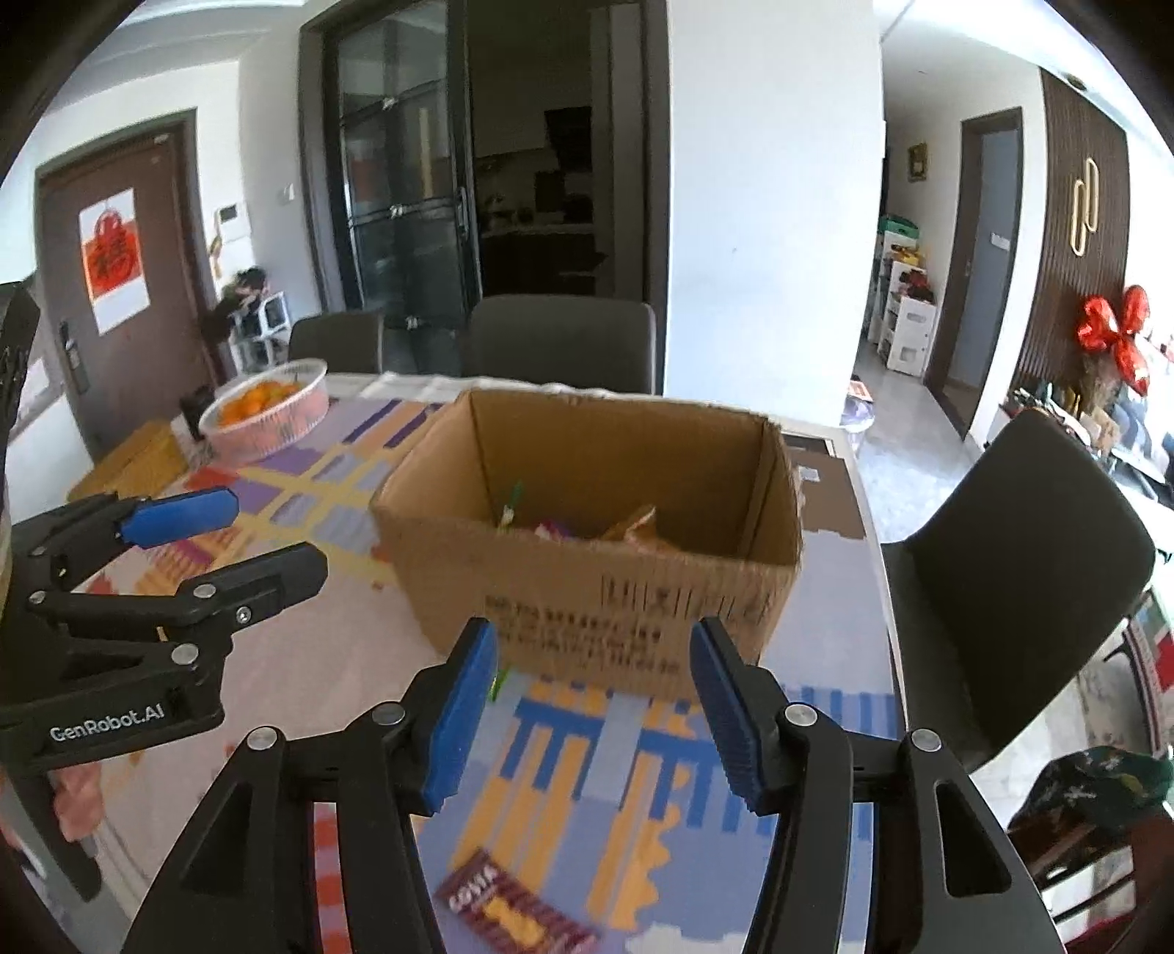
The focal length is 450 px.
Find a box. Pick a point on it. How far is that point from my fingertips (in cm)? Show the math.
Where the fingertips would meet: at (597, 629), depth ≈ 12.9 cm
Box: at (580, 610), depth ≈ 23.7 cm
Ahead = object depth - fingertip depth = 23.7 - 12.9 = 10.8 cm
Right of the fingertips ≈ -0.8 cm
Down from the fingertips ≈ 2.0 cm
Total distance = √(ahead² + right² + down²) = √(10.8² + (-0.8)² + 2.0²) = 11.0 cm
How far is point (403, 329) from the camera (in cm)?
178.5
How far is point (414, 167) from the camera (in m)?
1.28
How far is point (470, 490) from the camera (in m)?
0.36
